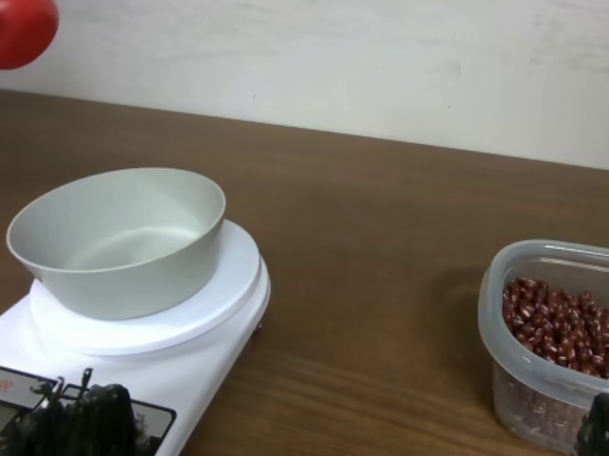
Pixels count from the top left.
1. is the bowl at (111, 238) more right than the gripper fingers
no
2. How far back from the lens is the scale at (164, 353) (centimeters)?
27.0cm
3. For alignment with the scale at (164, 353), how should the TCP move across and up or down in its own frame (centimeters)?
11.7cm to the left, 10.0cm down
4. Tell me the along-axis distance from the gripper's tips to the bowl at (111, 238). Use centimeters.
22.8cm
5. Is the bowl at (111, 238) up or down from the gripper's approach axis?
down
